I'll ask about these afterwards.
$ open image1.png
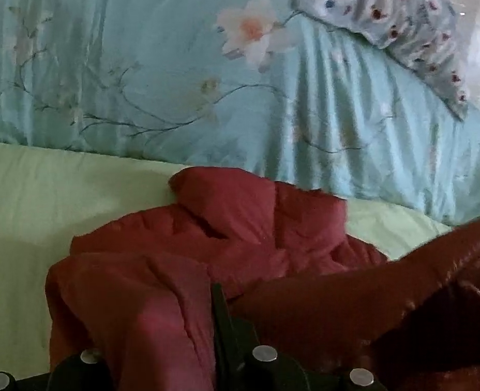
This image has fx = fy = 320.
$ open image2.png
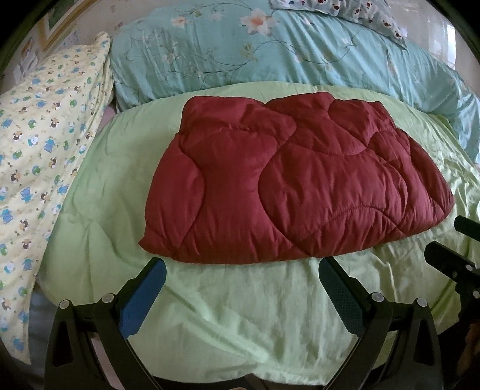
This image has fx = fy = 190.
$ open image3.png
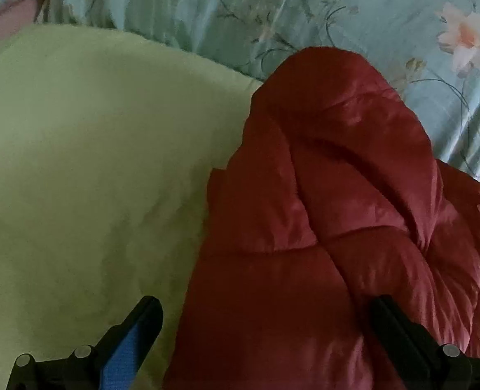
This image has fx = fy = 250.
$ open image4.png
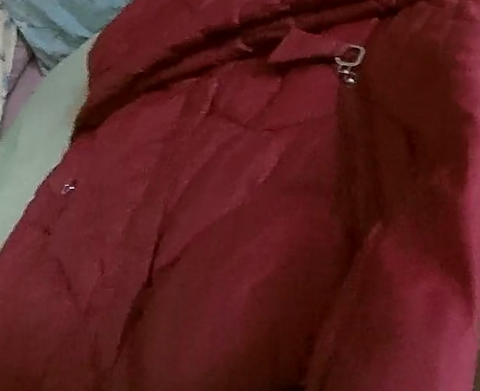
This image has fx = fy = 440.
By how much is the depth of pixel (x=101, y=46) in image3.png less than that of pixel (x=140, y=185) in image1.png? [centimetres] 18.4 centimeters
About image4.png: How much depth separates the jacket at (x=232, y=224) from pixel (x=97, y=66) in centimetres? 26.1 centimeters
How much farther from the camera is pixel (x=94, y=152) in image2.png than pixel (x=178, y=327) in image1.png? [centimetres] 36.4 centimeters
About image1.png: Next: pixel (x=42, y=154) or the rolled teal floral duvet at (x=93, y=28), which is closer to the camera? The rolled teal floral duvet at (x=93, y=28)
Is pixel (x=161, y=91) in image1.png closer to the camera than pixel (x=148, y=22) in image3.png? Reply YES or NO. NO
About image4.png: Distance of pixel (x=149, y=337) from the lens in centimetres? 21.2 centimeters
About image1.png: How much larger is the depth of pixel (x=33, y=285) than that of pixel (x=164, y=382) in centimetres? 20.5 centimeters
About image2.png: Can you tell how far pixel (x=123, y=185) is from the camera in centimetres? 36.1 centimeters
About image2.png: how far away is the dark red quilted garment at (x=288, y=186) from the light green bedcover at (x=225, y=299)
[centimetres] 16.2 centimeters
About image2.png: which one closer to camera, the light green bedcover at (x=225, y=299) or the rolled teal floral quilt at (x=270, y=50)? The light green bedcover
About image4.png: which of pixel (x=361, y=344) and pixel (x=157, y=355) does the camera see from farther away Pixel (x=157, y=355)
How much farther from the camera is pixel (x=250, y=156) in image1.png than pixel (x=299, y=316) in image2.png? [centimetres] 32.3 centimeters
